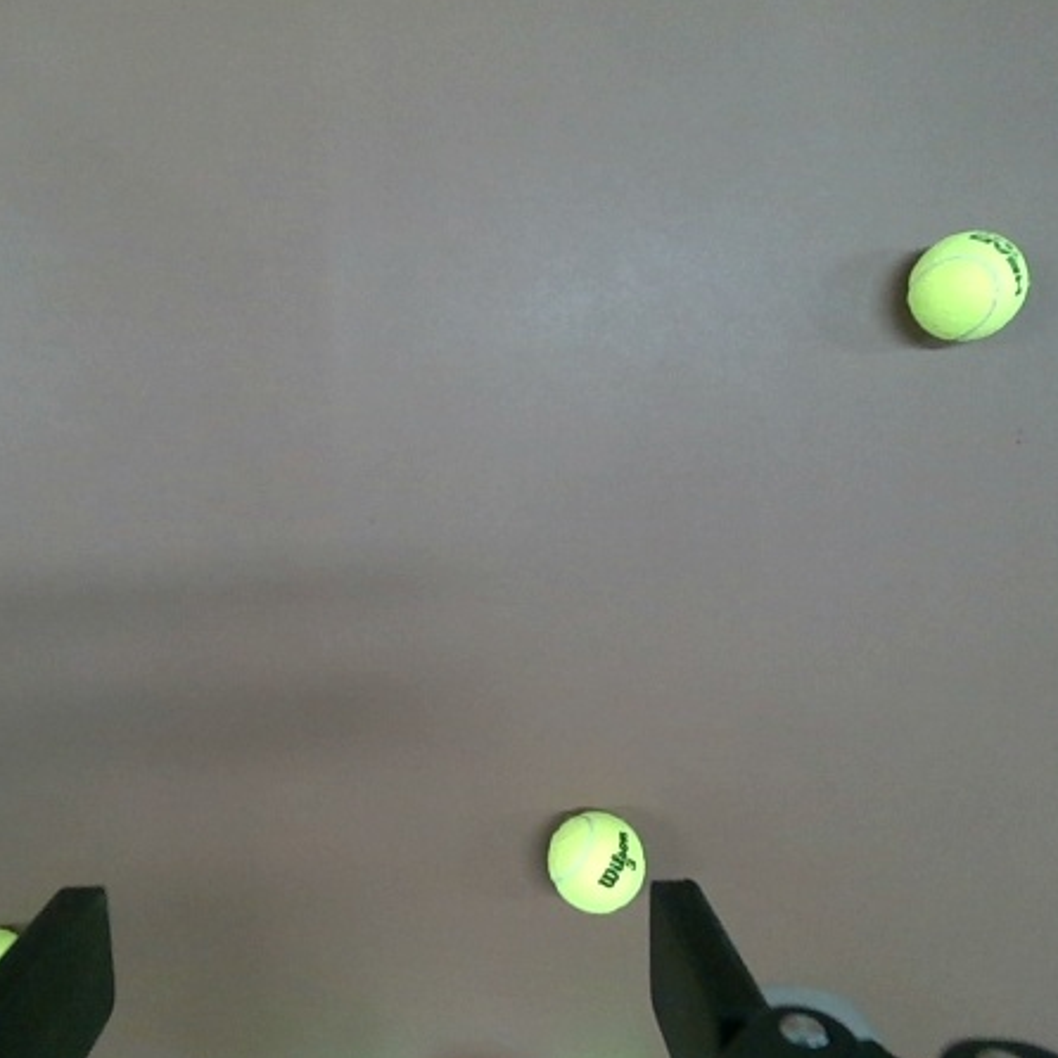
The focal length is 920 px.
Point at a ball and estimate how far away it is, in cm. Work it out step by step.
Location: (966, 290)
Opposite edges: (930, 248), (1005, 323)
Span in pixels = sqrt((1005 - 930)**2 + (323 - 248)**2) = 106 px
Actual span ~ 6.5 cm
Depth = focal length * actual span / span in pixels = 920 * 6.5 / 106 = 56.4 cm
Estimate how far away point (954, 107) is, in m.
0.585
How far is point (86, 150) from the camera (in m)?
0.611
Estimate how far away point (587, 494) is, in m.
0.638
